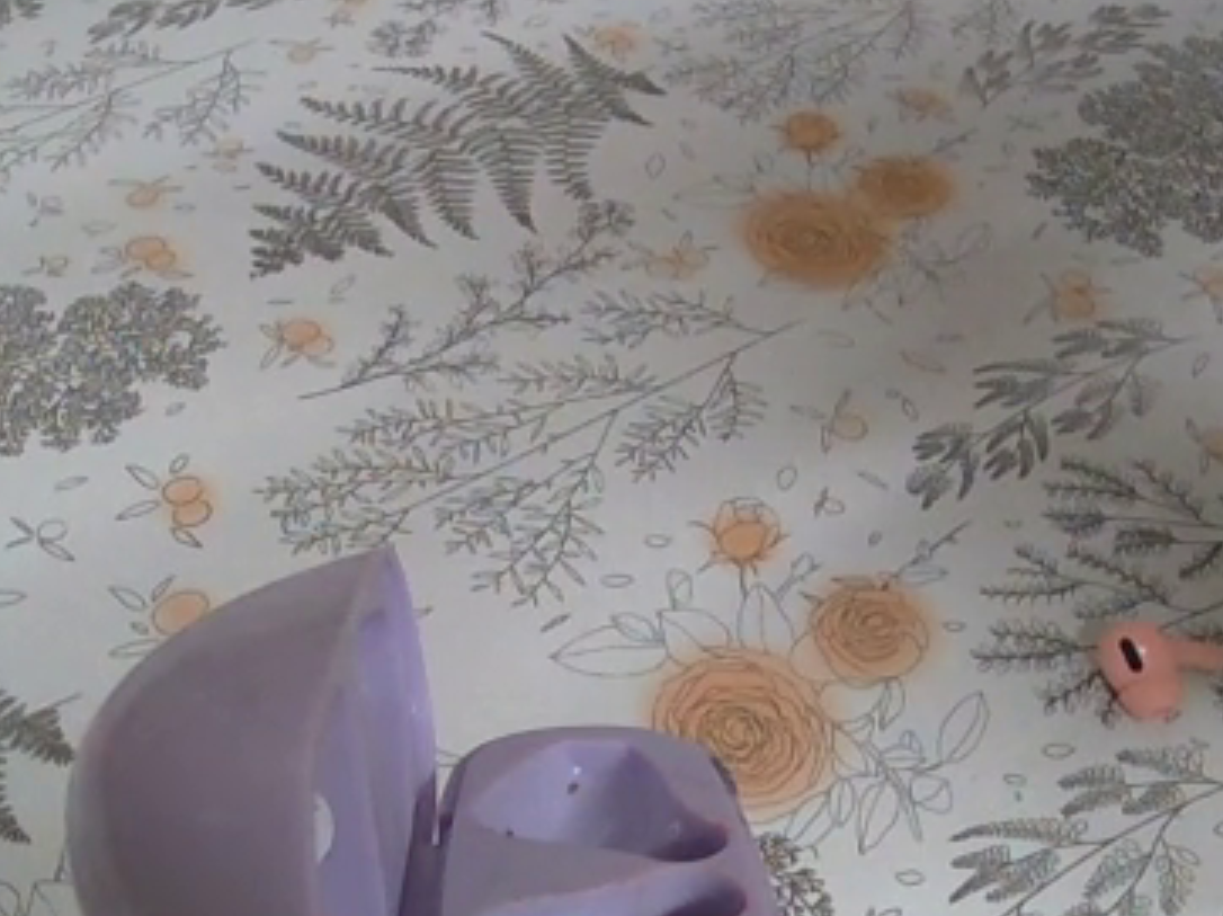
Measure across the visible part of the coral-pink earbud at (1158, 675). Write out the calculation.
Actual size ≈ 2.0 cm
Edge pixels: (1147, 717), (1170, 632)
Size in pixels = √((1170 − 1147)² + (717 − 632)²) = 88 px
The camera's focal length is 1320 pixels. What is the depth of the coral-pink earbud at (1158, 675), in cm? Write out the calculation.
Distance from the camera = focal length × actual size ÷ size in pixels = 1320 × 2.0 ÷ 88 = 30.0 cm
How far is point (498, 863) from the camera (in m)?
0.08
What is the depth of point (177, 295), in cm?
36.8
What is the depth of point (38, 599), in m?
0.30
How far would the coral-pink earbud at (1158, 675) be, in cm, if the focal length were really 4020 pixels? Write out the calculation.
Distance from the camera = focal length × actual size ÷ size in pixels = 4020 × 2.0 ÷ 88 = 91.4 cm
